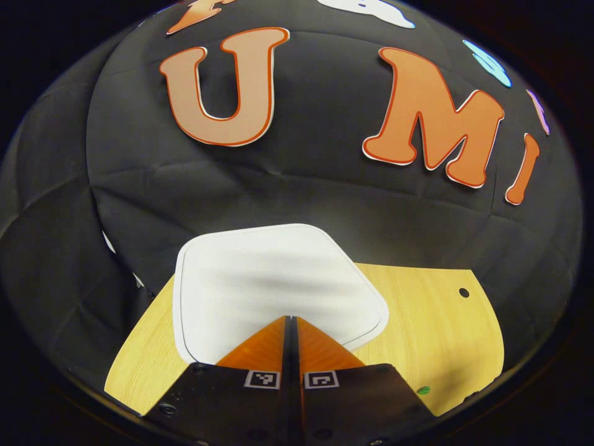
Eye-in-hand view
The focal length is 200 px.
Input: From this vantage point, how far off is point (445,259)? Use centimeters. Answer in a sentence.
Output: I'd estimate 59.8 cm.
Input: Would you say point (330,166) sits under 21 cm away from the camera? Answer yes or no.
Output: No.
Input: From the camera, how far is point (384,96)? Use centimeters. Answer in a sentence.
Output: I'd say 28.6 cm.
